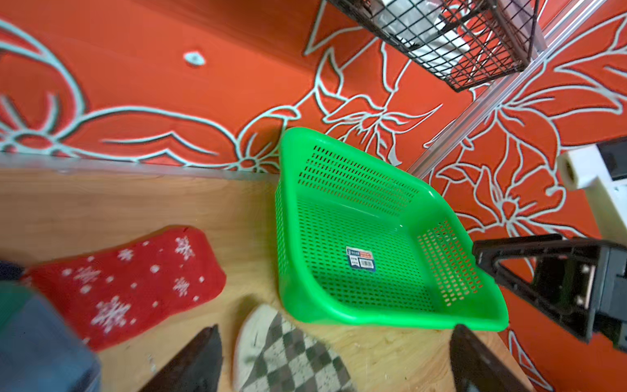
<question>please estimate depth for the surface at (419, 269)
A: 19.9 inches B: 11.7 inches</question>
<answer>A: 19.9 inches</answer>
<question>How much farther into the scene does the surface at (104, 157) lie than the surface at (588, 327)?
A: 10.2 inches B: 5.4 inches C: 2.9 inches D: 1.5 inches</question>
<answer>B: 5.4 inches</answer>
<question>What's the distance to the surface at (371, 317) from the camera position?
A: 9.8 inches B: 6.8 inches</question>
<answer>A: 9.8 inches</answer>
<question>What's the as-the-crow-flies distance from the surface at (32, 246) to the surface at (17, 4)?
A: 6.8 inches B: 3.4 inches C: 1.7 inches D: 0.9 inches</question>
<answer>A: 6.8 inches</answer>
